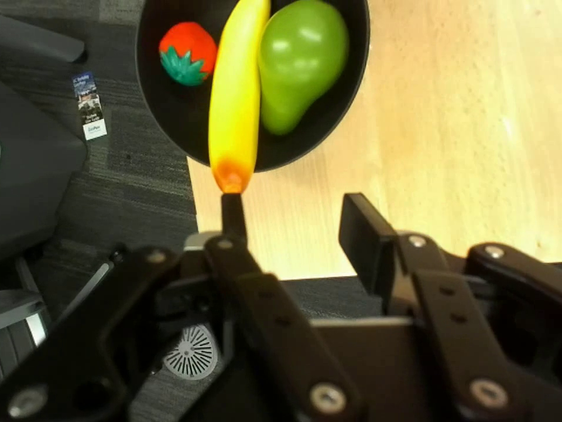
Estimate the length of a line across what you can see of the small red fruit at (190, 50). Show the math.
Physical size ~ 4.6 cm
Opposite edges: (168, 74), (208, 33)
Size in the image = sqrt((208 - 168)**2 + (74 - 33)**2) = 57 px
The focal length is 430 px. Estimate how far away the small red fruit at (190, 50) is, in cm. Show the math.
Depth = focal length * physical size / size in the image = 430 * 4.6 / 57 = 34.7 cm
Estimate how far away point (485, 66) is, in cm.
30.8
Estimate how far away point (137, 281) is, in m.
0.11
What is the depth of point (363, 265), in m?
0.15
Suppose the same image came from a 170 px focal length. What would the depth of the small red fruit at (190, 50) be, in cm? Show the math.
Depth = focal length * physical size / size in the image = 170 * 4.6 / 57 = 13.7 cm
